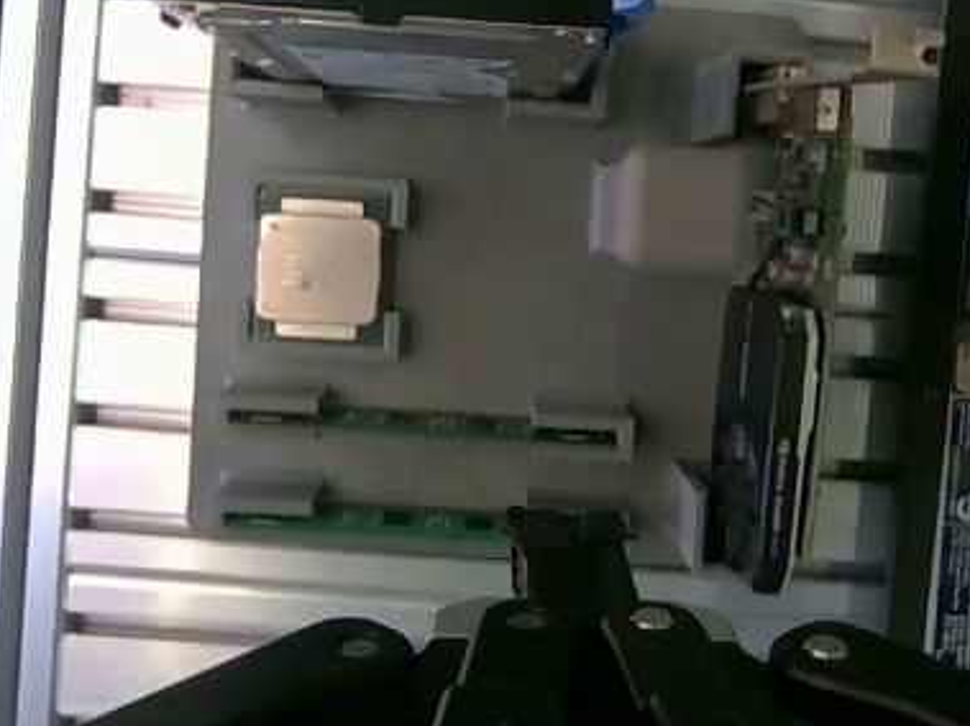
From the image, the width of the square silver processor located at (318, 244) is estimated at 43 mm.
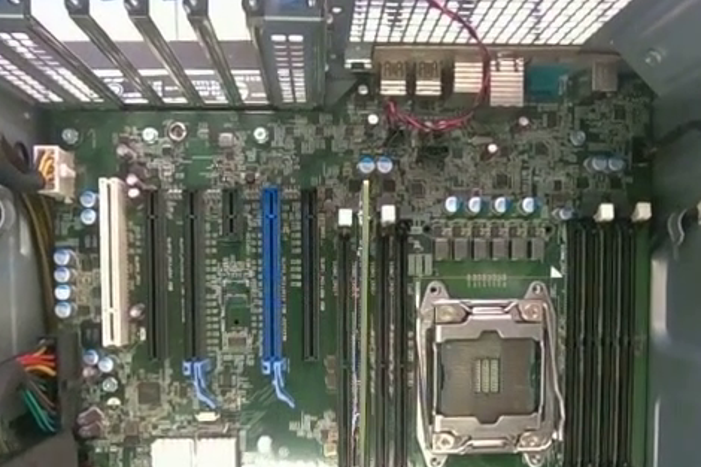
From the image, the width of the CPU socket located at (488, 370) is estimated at 76 mm.
